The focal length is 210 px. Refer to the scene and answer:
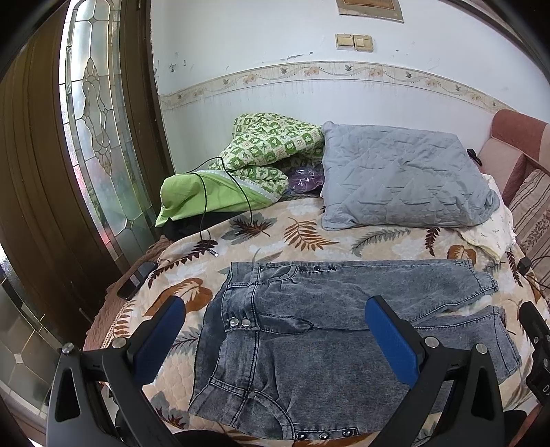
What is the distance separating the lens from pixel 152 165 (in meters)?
0.951

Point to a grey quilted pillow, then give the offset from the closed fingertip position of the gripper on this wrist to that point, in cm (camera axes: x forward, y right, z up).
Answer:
[402,179], offset (40.6, 38.9, 20.8)

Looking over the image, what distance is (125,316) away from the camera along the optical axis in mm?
379

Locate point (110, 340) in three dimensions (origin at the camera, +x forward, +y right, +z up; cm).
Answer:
(32.6, -36.9, -23.5)

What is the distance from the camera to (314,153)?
2.483 feet

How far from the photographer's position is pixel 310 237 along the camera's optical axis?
587 millimetres

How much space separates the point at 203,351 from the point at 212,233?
36.3cm

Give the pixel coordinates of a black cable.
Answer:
(205,208)

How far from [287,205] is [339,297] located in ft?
1.391

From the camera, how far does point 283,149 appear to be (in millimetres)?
667

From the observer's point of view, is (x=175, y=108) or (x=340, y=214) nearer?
(x=340, y=214)

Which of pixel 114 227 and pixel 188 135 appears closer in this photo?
pixel 114 227

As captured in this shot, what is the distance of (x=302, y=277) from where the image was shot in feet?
1.453

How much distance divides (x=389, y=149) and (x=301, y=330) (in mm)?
619

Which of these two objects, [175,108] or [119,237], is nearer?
[119,237]

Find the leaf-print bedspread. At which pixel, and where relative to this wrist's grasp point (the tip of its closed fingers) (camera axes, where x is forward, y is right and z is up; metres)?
[275, 237], offset (0.468, 0.004, 0.032)

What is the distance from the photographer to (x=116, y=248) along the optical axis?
2.516 feet

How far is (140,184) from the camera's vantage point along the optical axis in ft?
2.914

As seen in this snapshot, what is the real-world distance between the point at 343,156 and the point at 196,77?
0.910m

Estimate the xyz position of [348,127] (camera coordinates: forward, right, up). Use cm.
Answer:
(64.7, 26.6, 39.1)

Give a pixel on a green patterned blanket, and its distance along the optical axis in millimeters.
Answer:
(268, 151), 661 millimeters
